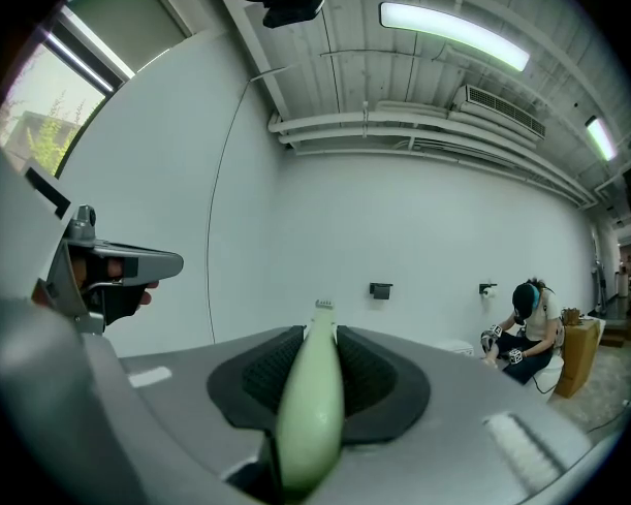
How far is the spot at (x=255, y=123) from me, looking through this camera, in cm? about 112.5 cm
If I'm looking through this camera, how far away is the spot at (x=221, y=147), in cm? about 84.4 cm
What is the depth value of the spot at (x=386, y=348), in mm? about 70 mm
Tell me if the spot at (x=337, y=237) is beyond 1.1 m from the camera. yep
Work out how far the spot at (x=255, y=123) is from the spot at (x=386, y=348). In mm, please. about 1720 mm
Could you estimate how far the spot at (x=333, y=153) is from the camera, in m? about 1.666 m
